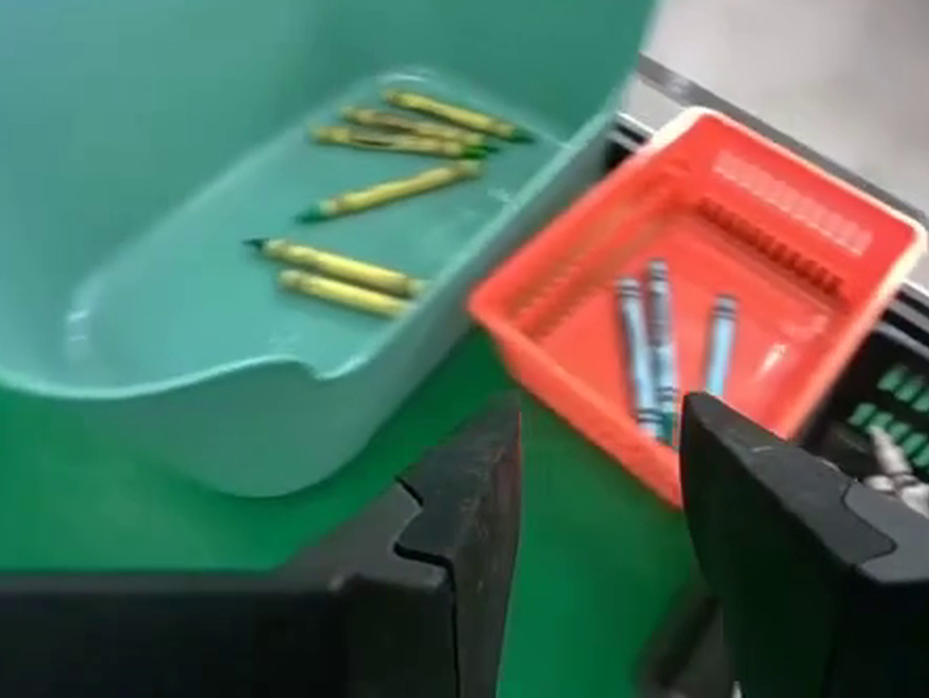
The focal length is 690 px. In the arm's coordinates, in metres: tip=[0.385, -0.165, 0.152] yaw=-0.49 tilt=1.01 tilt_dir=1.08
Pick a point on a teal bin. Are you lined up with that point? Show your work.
Teal bin: at (108, 89)
Going straight down, the gripper lands at: (583, 640)
Offset right in the image ≈ -0.191 m
Offset up in the image ≈ 0.187 m
Image right, in the arm's axes = (cos(yaw), sin(yaw)) = (cos(-0.49), sin(-0.49)) = (0.882, -0.471)
Image up, in the arm's axes = (-sin(yaw), cos(yaw)) = (0.471, 0.882)
Move = offset right · image right + offset up · image up = -0.191 · (0.882, -0.471) + 0.187 · (0.471, 0.882) = (-0.080, 0.255) m
Goal = tip + move = (0.385, -0.165) + (-0.080, 0.255) = (0.305, 0.090) m
Distance to move = √((-0.080)² + 0.255²) = 0.267 m
Lined up (within 0.02 m)? 0.267 ≥ 0.02, so no
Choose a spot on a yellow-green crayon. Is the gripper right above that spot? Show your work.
Yellow-green crayon: at (282, 249)
Going straight down, the gripper lands at: (583, 640)
Offset right in the image ≈ -0.133 m
Offset up in the image ≈ 0.159 m
Image right, in the arm's axes = (cos(yaw), sin(yaw)) = (cos(-0.49), sin(-0.49)) = (0.882, -0.471)
Image up, in the arm's axes = (-sin(yaw), cos(yaw)) = (0.471, 0.882)
Move = offset right · image right + offset up · image up = -0.133 · (0.882, -0.471) + 0.159 · (0.471, 0.882) = (-0.042, 0.203) m
Goal = tip + move = (0.385, -0.165) + (-0.042, 0.203) = (0.343, 0.038) m
Distance to move = √((-0.042)² + 0.203²) = 0.207 m
Lined up (within 0.02 m)? 0.207 ≥ 0.02, so no
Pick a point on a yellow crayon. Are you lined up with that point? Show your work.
Yellow crayon: at (389, 192)
Going straight down, the gripper lands at: (583, 640)
Offset right in the image ≈ -0.092 m
Offset up in the image ≈ 0.200 m
Image right, in the arm's axes = (cos(yaw), sin(yaw)) = (cos(-0.49), sin(-0.49)) = (0.882, -0.471)
Image up, in the arm's axes = (-sin(yaw), cos(yaw)) = (0.471, 0.882)
Move = offset right · image right + offset up · image up = -0.092 · (0.882, -0.471) + 0.200 · (0.471, 0.882) = (0.013, 0.220) m
Goal = tip + move = (0.385, -0.165) + (0.013, 0.220) = (0.398, 0.055) m
Distance to move = √(0.013² + 0.220²) = 0.220 m
Lined up (within 0.02 m)? 0.220 ≥ 0.02, so no
